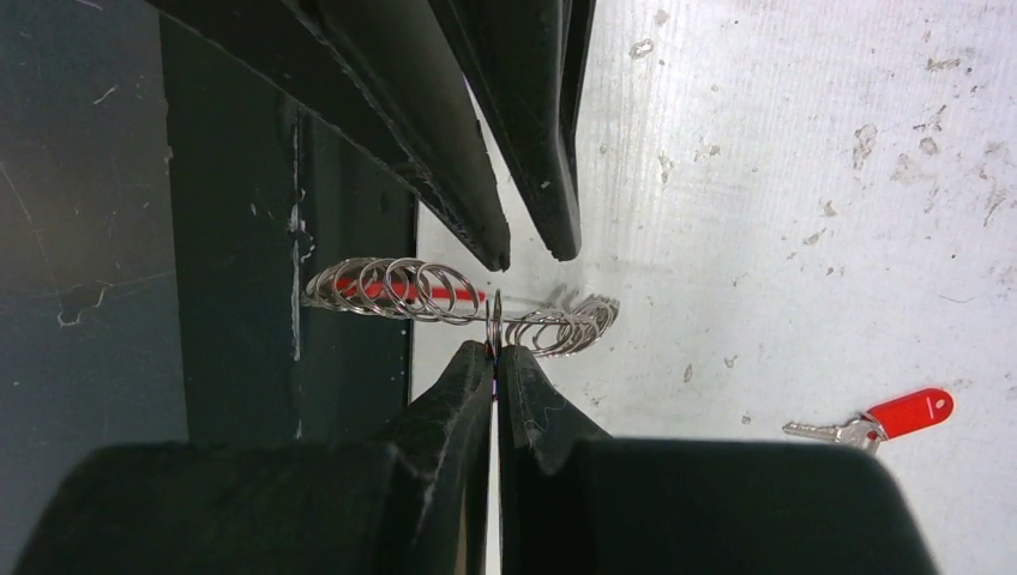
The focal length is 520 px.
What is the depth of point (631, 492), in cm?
3.2
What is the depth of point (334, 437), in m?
0.313
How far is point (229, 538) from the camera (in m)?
0.030
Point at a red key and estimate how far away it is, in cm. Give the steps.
Pixel: (920, 410)
Edges: (879, 423), (952, 399)
Size in the image = √((952 − 879)² + (423 − 399)²) = 77 px
Actual size ≈ 4.1 cm
Distance = focal length × actual size / size in the image = 520 × 4.1 / 77 = 27.7 cm
